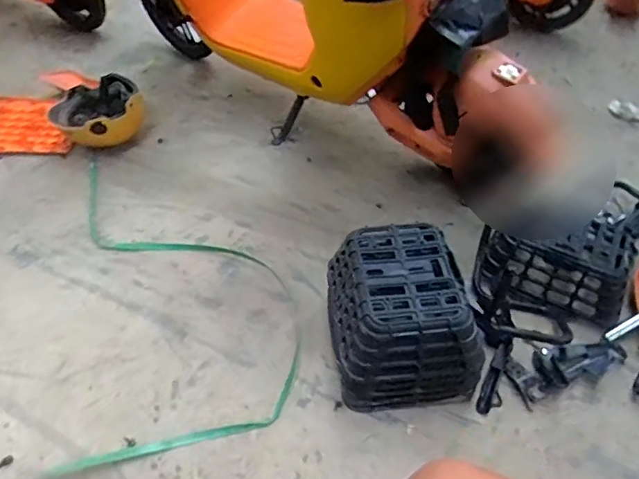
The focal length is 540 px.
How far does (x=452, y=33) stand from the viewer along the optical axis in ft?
3.77

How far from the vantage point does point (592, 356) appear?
113.1 cm

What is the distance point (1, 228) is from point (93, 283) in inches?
13.08

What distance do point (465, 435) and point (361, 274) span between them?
1.187 ft

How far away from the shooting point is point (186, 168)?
5.068 ft

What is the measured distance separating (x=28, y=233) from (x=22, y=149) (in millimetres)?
386

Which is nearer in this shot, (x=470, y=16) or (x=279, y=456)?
(x=279, y=456)

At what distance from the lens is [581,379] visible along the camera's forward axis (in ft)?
3.60

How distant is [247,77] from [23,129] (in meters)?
0.71

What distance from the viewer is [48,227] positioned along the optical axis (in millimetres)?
1348

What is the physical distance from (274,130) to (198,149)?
23.8cm

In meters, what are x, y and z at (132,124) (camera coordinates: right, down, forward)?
(-0.537, -0.328, 1.546)

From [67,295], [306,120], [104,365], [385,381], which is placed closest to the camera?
[385,381]

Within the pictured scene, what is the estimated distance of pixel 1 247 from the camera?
1.33 metres

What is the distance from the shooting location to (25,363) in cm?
111.4

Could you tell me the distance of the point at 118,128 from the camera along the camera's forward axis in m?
1.53

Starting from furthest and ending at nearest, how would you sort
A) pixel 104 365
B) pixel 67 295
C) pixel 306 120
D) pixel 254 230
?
pixel 306 120, pixel 254 230, pixel 67 295, pixel 104 365

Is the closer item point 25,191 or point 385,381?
point 385,381

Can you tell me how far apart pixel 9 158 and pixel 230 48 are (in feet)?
2.39

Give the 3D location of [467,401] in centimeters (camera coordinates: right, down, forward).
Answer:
(28.4, 31.2, 103.7)

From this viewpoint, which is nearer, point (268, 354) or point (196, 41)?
point (268, 354)

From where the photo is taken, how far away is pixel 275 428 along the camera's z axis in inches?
39.55

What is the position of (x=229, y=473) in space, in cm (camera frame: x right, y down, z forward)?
(-15.9, 41.2, 95.2)
